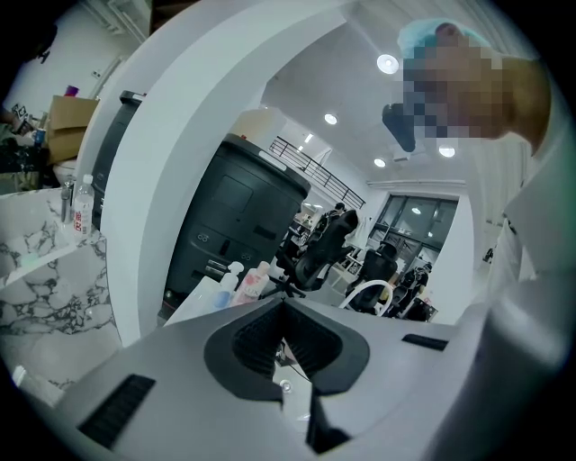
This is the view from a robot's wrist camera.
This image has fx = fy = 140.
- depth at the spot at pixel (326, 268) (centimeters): 117.0
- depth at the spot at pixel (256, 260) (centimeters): 69.1
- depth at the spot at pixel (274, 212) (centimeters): 64.8
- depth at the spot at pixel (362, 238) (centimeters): 94.8
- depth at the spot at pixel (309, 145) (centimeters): 553.7
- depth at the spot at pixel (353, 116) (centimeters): 378.5
